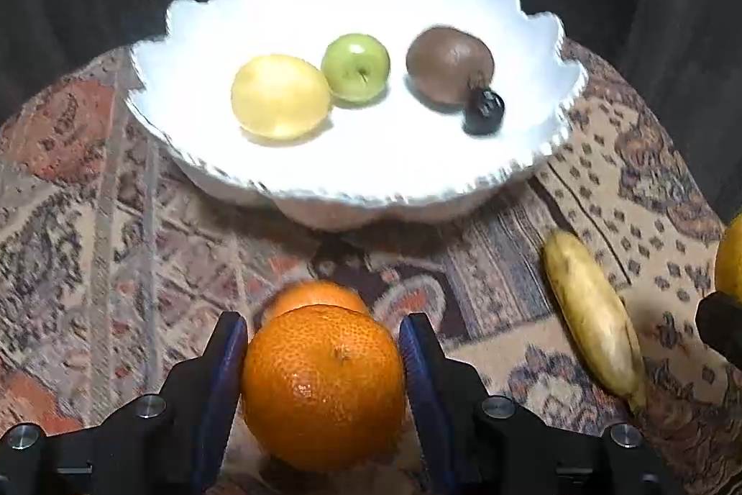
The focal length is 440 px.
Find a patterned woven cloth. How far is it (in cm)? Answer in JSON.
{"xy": [85, 270], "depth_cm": 23.5}
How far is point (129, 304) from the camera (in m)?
0.220
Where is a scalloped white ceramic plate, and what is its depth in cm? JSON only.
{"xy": [393, 156], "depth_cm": 27.0}
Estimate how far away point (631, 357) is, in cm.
16.0
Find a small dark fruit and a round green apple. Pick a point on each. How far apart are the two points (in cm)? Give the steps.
Small dark fruit: pixel (485, 104), depth ≈ 25.9 cm
Round green apple: pixel (357, 65), depth ≈ 27.5 cm
Gap in the image plane ≈ 8.4 cm
Depth gap = 27.5 - 25.9 = 1.6 cm
Straight-line distance = √(gap in the image plane² + depth gap²) = √(8.4² + 1.6²) = 8.6 cm
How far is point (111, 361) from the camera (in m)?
0.199
